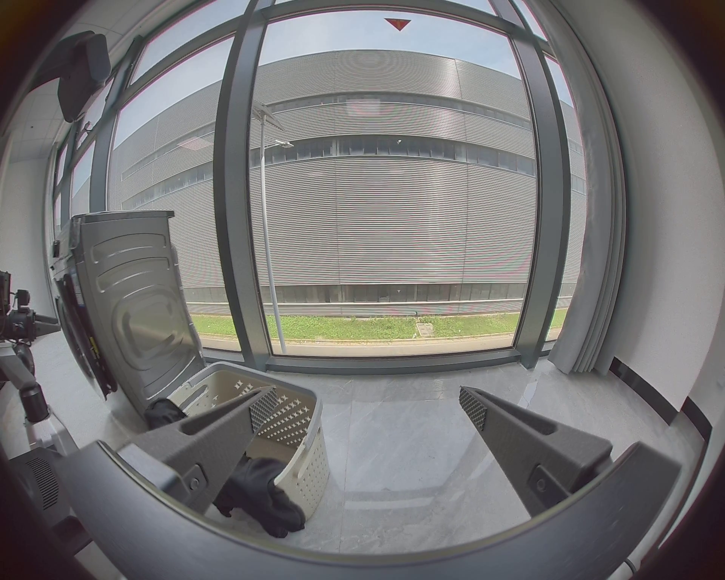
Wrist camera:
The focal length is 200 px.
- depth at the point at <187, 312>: 0.624 m.
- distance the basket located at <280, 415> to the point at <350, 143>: 1.003 m.
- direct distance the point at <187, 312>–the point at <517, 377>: 1.574 m.
